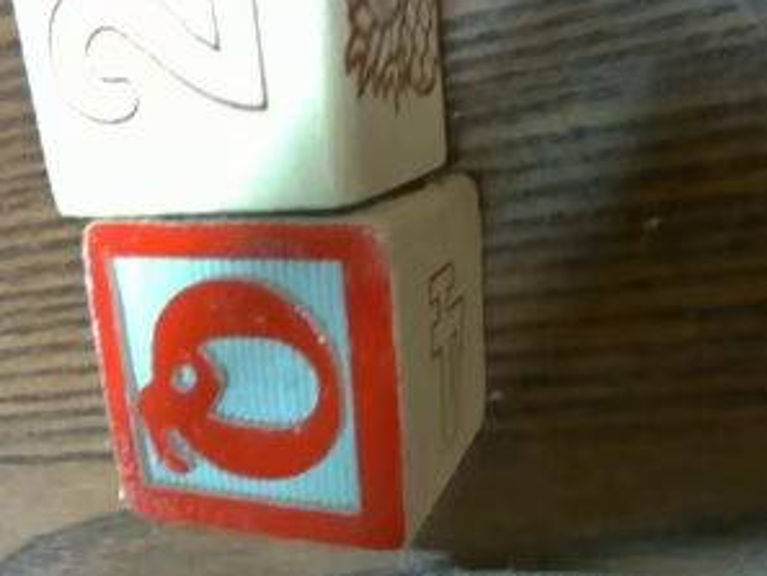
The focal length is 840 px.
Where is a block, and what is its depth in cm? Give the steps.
Location: (285, 326)
Endpoints: (280, 220), (322, 540)
Size in the image = √((322 - 280)² + (540 - 220)²) = 323 px
True size ≈ 2.9 cm
Depth = focal length × true size / size in the image = 840 × 2.9 / 323 = 7.5 cm
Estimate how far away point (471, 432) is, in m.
0.093
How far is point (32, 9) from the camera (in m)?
0.068
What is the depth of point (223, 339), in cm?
7.3
